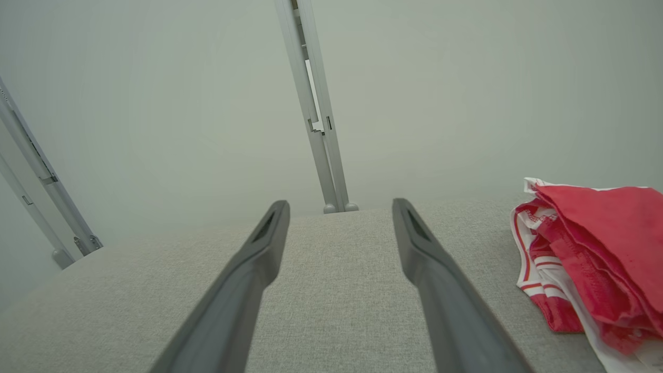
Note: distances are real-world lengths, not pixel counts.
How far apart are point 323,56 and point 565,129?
2.011 feet

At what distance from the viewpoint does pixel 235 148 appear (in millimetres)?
778

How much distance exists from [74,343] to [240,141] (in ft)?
1.875

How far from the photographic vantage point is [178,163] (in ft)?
2.728

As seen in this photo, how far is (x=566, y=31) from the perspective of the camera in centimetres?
53.2

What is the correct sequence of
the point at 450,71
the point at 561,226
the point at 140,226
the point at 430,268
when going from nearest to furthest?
the point at 430,268 → the point at 561,226 → the point at 450,71 → the point at 140,226

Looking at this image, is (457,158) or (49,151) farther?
(49,151)

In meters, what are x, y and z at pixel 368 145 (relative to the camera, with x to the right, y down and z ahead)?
(0.100, -0.112, 0.705)

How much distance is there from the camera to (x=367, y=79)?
64.0 cm

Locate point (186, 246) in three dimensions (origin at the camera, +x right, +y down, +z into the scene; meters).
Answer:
(-0.266, 0.110, 0.475)

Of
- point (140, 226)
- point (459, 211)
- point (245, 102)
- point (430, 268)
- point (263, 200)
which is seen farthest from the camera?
point (140, 226)

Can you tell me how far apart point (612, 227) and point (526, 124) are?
21.06 inches

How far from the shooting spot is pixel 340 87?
65.8 centimetres

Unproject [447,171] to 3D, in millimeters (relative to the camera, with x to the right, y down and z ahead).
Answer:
(311, -40, 698)

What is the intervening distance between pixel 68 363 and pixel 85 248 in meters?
1.030

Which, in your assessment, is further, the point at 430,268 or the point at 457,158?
the point at 457,158

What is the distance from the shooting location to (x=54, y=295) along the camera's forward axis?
0.415 meters

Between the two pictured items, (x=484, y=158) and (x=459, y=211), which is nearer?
(x=459, y=211)

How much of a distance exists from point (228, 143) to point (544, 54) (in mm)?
824

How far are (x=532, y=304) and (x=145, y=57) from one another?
97.3cm

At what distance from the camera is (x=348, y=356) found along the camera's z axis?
0.224 meters

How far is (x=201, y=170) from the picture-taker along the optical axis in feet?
2.727

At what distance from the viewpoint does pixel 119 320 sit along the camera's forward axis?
1.049ft
